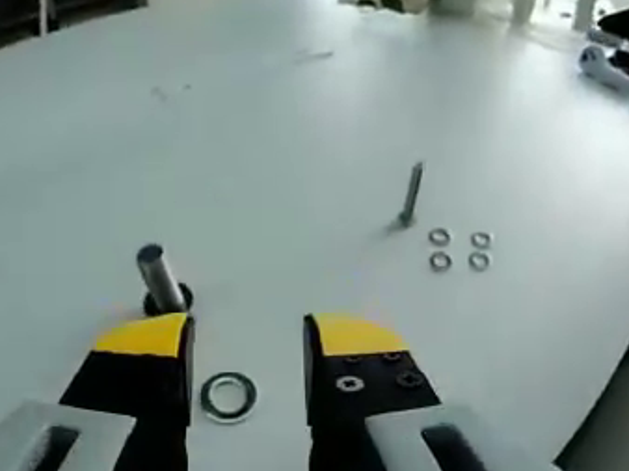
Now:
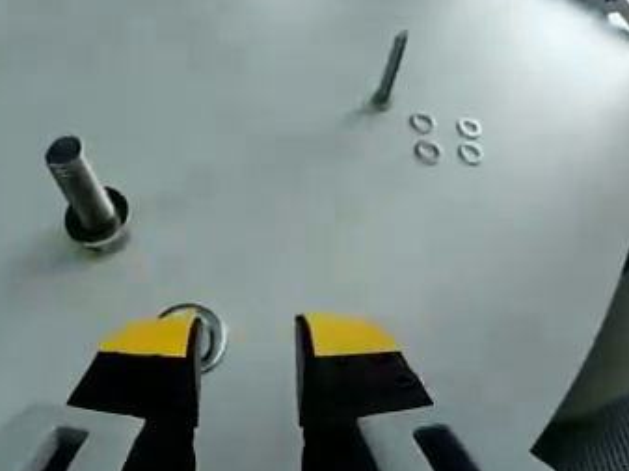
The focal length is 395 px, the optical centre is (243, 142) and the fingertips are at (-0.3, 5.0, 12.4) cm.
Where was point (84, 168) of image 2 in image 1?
[163, 267]
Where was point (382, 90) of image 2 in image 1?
[406, 210]
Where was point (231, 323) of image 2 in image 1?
[263, 387]
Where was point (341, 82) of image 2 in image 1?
[375, 200]
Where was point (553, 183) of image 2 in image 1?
[558, 282]
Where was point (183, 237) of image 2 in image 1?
[234, 322]
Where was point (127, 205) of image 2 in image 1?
[192, 296]
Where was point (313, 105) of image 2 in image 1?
[349, 222]
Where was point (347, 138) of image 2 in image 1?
[375, 249]
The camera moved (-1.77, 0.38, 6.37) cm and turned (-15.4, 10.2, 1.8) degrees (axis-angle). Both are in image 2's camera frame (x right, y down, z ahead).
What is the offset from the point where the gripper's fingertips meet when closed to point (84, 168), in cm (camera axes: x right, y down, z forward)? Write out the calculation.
Same point in image 1: (163, 267)
Lens distortion: too large to triangulate
Depth by eye ≈ 15.8 cm
Right of the camera ≈ -6.8 cm
Down from the camera ≈ 1.1 cm
Offset = (right, down, depth) - fingertips = (-6.8, 1.1, 15.8) - (-0.3, 5.0, 12.4) = (-6.5, -3.9, 3.4) cm
Would the fingertips close on that exact spot? no
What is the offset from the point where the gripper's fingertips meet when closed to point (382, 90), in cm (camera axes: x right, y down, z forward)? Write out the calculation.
Same point in image 1: (406, 210)
Lens distortion: too large to triangulate
Depth by eye ≈ 26.1 cm
Right of the camera ≈ 9.6 cm
Down from the camera ≈ -3.7 cm
Offset = (right, down, depth) - fingertips = (9.6, -3.7, 26.1) - (-0.3, 5.0, 12.4) = (9.9, -8.7, 13.7) cm
Would the fingertips close on that exact spot? no
